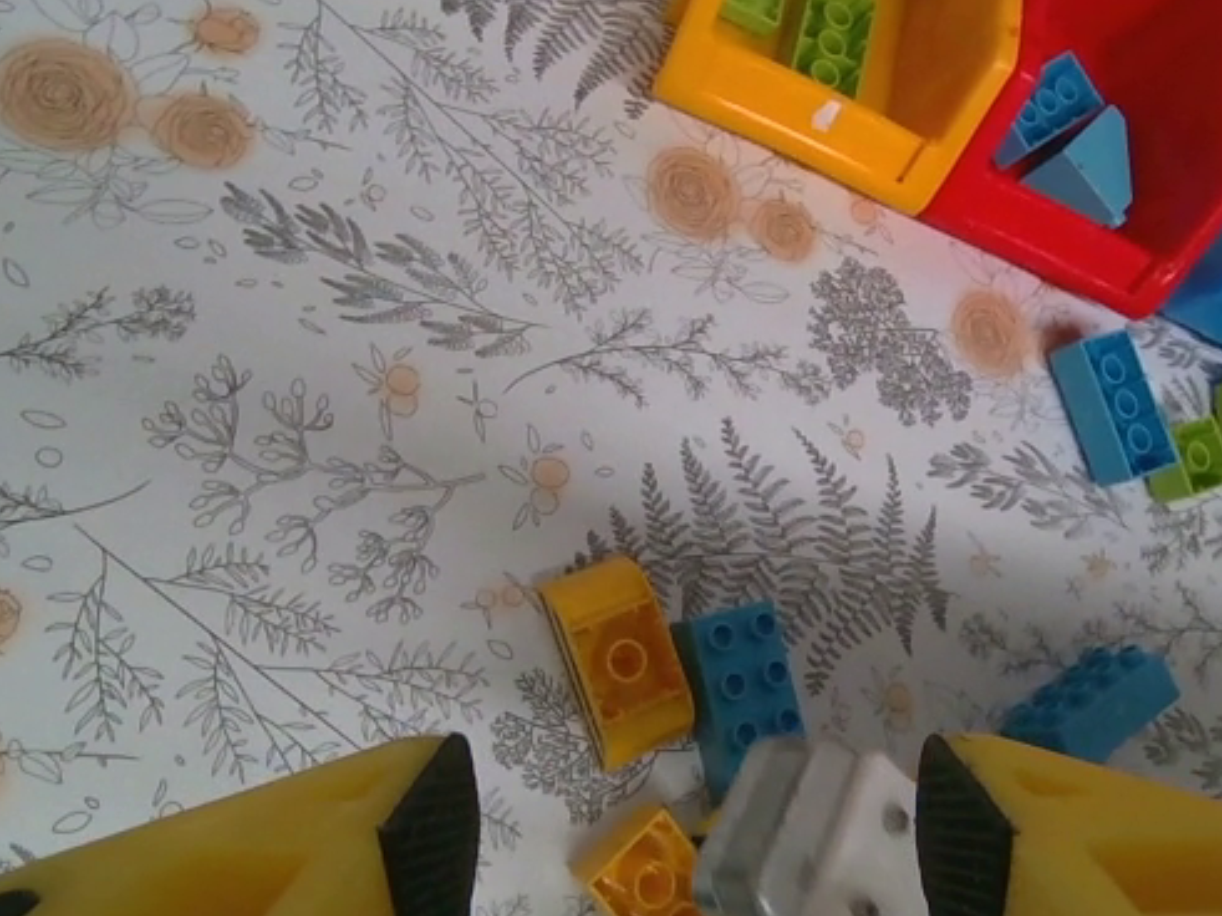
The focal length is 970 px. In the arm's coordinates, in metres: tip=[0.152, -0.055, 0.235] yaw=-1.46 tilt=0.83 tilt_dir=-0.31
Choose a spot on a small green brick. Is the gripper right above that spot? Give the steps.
Small green brick: at (1205, 466)
Spot straight below the gripper: (390, 737)
Offset right in the picture: about 0.338 m
Offset up in the picture: about 0.106 m
Picture right, in the arm's axes = (cos(yaw), sin(yaw)) = (cos(-1.46), sin(-1.46)) = (0.111, -0.994)
Picture up, in the arm's axes = (-sin(yaw), cos(yaw)) = (0.994, 0.111)
Move = offset right * picture right + offset up * picture up = 0.338 * (0.111, -0.994) + 0.106 * (0.994, 0.111) = (0.143, -0.324) m
Target = tip + move = (0.152, -0.055) + (0.143, -0.324) = (0.295, -0.379) m
Distance to move = sqrt(0.143^2 + (-0.324)^2) = 0.354 m
Lined up (within 0.02 m)? 0.354 >= 0.02, so no
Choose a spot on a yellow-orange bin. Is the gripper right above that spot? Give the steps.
Yellow-orange bin: at (946, 38)
Spot straight below the gripper: (390, 737)
Offset right in the picture: about 0.196 m
Offset up in the picture: about 0.271 m
Picture right, in the arm's axes = (cos(yaw), sin(yaw)) = (cos(-1.46), sin(-1.46)) = (0.111, -0.994)
Picture up, in the arm's axes = (-sin(yaw), cos(yaw)) = (0.994, 0.111)
Move = offset right * picture right + offset up * picture up = 0.196 * (0.111, -0.994) + 0.271 * (0.994, 0.111) = (0.291, -0.165) m
Target = tip + move = (0.152, -0.055) + (0.291, -0.165) = (0.443, -0.220) m
Distance to move = sqrt(0.291^2 + (-0.165)^2) = 0.335 m
Lined up (within 0.02 m)? 0.335 >= 0.02, so no
